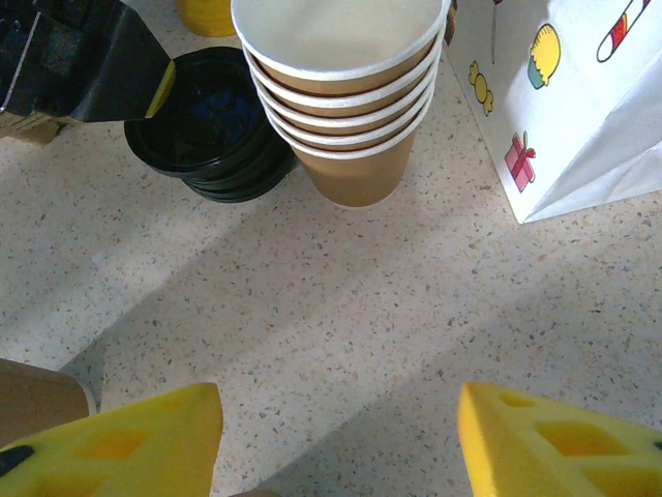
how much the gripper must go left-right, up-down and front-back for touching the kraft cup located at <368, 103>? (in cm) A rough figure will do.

1 centimetre to the right; 5 centimetres up; 11 centimetres forward

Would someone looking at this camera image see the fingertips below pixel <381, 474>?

no

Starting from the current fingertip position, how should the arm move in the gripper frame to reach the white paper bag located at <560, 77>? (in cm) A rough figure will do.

11 centimetres to the right; 6 centimetres up; 14 centimetres forward

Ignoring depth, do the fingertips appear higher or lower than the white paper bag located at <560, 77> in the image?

lower

